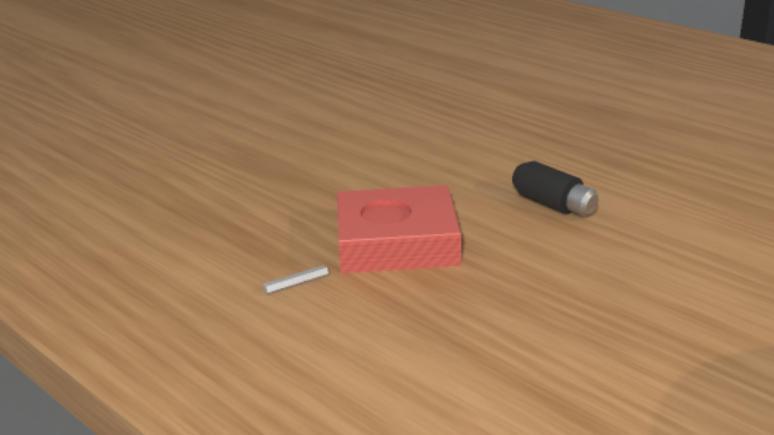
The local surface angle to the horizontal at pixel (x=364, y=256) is 90 degrees.
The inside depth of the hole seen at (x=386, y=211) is 3 mm.
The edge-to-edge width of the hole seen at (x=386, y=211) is 27 mm.
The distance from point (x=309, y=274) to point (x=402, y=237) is 50 mm.
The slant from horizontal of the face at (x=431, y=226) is 0 degrees.
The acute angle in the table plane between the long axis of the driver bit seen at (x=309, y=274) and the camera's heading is 62 degrees.
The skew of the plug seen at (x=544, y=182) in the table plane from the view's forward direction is 42 degrees.
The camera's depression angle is 29 degrees.
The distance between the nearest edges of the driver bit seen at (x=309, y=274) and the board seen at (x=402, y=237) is 6 mm.
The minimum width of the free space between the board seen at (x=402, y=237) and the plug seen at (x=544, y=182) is 43 mm.
